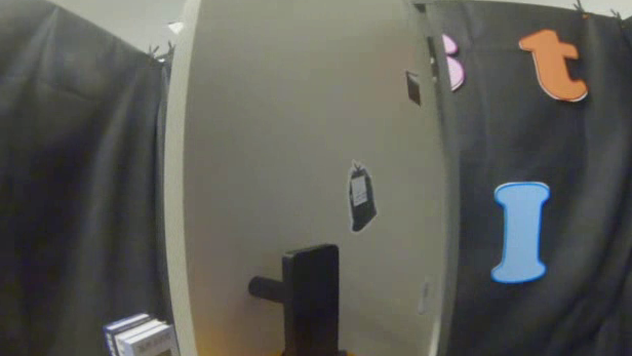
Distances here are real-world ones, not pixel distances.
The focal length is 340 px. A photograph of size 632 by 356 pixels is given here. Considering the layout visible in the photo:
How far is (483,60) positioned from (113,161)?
43.01 inches

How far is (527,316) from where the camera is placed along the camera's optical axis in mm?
691

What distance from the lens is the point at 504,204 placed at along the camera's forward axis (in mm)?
728

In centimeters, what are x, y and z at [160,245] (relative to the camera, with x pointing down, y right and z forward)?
(24.4, -51.9, 101.4)

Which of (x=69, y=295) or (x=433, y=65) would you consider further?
(x=69, y=295)

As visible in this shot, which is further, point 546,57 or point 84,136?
point 84,136

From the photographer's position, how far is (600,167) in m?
0.61

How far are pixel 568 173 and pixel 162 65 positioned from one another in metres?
1.39

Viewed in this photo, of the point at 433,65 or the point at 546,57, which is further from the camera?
the point at 546,57

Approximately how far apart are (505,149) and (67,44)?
1273 millimetres

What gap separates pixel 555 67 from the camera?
65.8 centimetres

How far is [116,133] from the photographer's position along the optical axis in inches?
36.58

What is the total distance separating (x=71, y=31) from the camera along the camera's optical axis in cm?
74.2

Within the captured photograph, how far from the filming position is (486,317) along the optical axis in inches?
28.99

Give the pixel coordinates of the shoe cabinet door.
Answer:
[310, 148]

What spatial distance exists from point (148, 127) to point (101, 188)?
0.31 metres

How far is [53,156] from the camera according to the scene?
0.71 m

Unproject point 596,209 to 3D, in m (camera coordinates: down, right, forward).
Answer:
(0.058, 0.697, 0.619)
